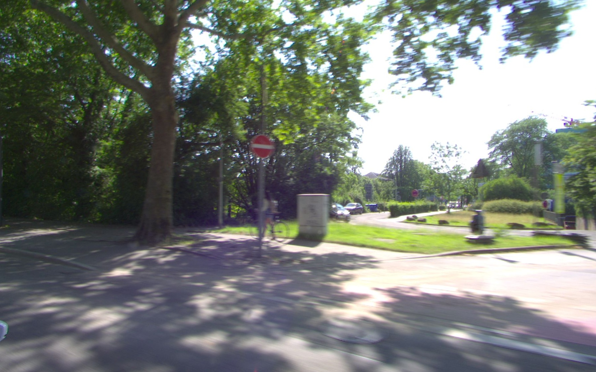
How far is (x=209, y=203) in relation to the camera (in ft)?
59.7

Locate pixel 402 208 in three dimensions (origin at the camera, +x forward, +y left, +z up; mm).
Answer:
(41278, -13201, -2748)

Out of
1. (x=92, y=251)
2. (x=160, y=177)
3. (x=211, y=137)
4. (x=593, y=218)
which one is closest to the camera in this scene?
(x=92, y=251)

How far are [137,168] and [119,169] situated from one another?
1.56 m

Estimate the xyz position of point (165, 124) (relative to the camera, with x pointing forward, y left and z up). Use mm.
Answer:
(11001, 4429, 1973)

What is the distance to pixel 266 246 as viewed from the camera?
995 centimetres

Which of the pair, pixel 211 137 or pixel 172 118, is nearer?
pixel 172 118

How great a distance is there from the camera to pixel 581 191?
35720mm

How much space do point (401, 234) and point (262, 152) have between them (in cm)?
683

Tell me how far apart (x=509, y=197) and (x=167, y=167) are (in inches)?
2262

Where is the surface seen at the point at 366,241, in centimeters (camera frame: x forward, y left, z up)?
(1052, -221, -172)

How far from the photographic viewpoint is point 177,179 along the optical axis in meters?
17.5

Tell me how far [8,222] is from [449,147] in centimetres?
4286

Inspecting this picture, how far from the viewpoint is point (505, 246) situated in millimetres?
10148

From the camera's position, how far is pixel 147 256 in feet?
27.3

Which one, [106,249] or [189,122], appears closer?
[106,249]

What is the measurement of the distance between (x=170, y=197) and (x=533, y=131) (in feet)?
293

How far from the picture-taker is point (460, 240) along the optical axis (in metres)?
11.1

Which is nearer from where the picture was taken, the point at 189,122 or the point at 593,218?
the point at 189,122

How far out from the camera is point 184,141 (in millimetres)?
16855

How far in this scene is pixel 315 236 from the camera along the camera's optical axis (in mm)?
11502

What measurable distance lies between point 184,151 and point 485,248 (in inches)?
569

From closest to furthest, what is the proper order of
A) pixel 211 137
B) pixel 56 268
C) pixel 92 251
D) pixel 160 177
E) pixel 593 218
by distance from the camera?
1. pixel 56 268
2. pixel 92 251
3. pixel 160 177
4. pixel 211 137
5. pixel 593 218
